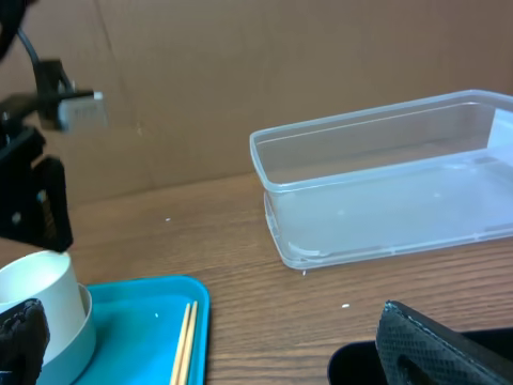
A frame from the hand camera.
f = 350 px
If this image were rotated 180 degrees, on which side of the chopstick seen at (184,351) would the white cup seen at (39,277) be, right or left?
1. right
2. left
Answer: 1. right
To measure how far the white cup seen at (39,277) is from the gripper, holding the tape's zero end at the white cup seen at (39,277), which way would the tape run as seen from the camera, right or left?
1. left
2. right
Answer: 2. right
